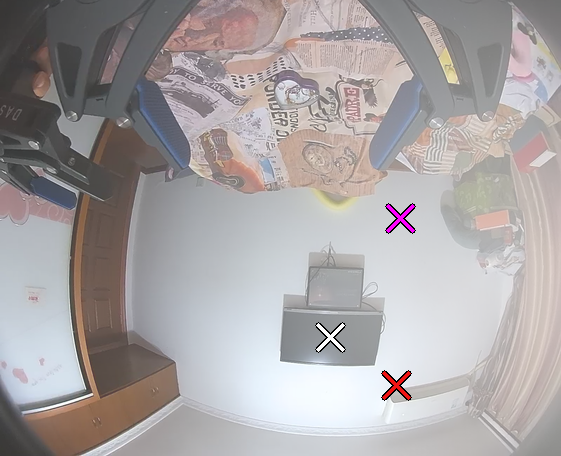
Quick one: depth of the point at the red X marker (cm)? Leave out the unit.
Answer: 124
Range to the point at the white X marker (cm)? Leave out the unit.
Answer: 137
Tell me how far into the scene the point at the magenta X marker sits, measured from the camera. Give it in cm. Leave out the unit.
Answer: 146
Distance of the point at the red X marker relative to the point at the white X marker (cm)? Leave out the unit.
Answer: 82
